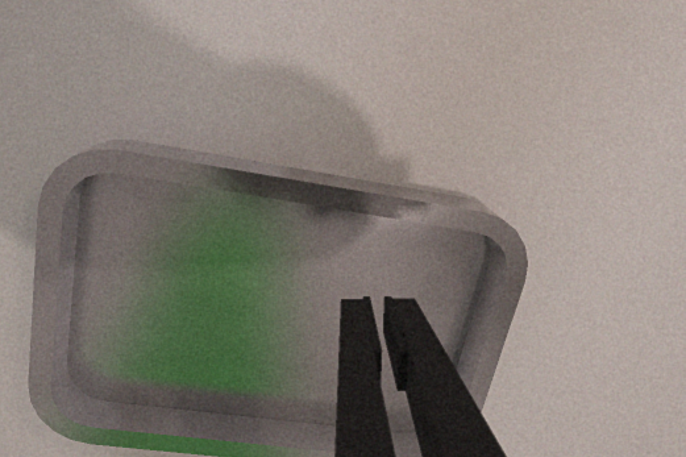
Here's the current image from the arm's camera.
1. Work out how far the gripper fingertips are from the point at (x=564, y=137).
103 mm.
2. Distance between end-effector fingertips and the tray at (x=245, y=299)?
66 mm.
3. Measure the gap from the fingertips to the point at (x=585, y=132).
110 mm.
